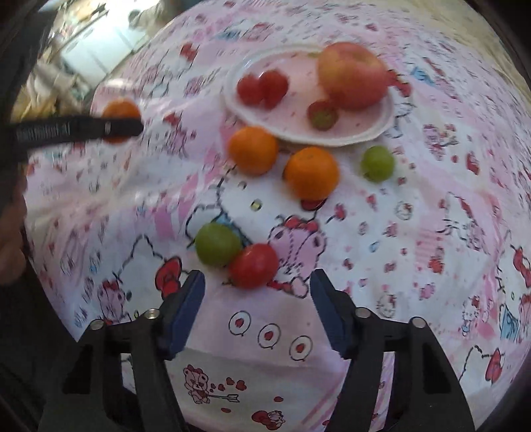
Prompt: Does nudging the apple toward the left edge of the picture mean closing in on the green fruit at [218, 245] sideways?
Options: yes | no
Response: yes

Prompt: Starting at the middle of the photo, does the path to the pink Hello Kitty cloth at [375, 251] head towards or away from the right border?
Options: away from | towards
Response: towards

Prompt: Hauling the green fruit at [218, 245] over to the apple, which side of the green fruit at [218, 245] is the leading side, left or right?
Options: left | right
Response: right

Prompt: If paint floods the photo upward from the bottom, does the red fruit at [273, 81] stay clear of it longer than the green fruit at [218, 245]?
Options: no | yes
Response: yes

